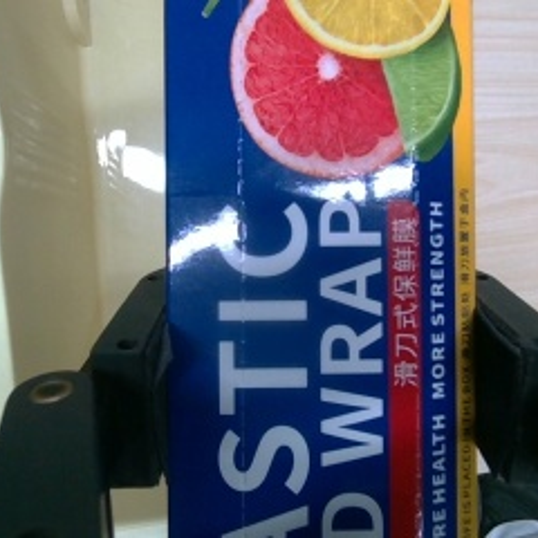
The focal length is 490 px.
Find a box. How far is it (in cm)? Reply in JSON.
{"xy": [321, 135], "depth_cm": 8.3}
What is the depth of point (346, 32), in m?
0.083
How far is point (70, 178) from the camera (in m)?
0.300
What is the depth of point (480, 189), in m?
0.392
